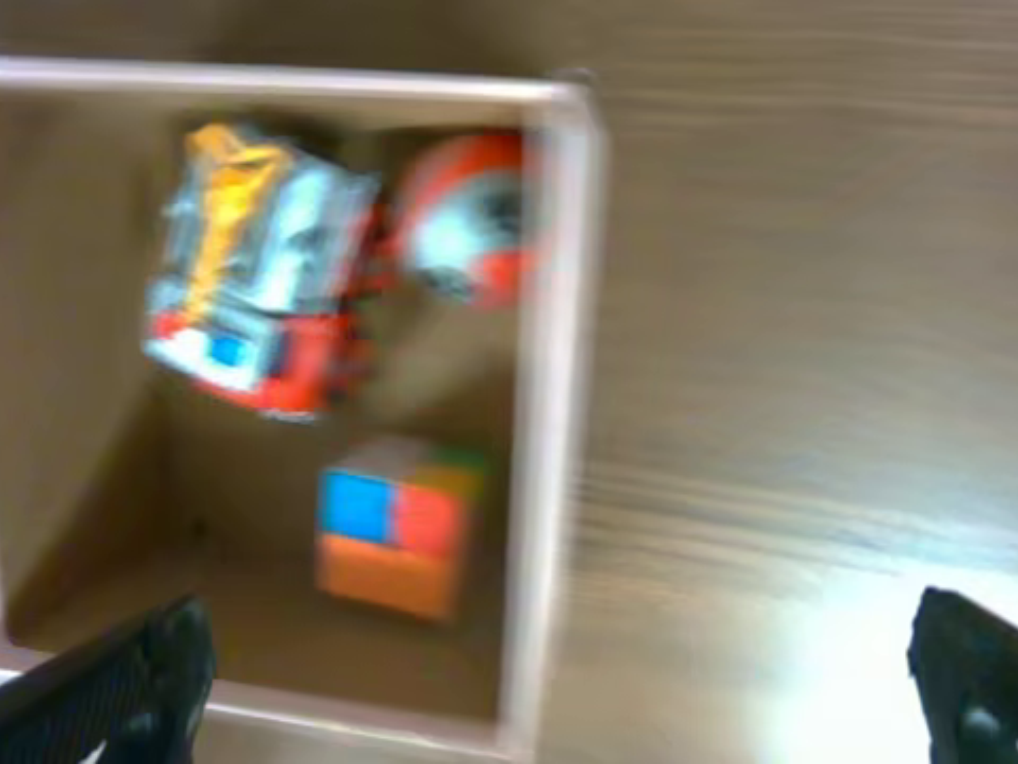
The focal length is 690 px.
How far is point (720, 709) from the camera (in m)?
0.300
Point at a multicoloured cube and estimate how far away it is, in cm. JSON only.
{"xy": [404, 491], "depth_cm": 24.3}
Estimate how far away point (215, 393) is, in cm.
30.3
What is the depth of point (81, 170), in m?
0.246
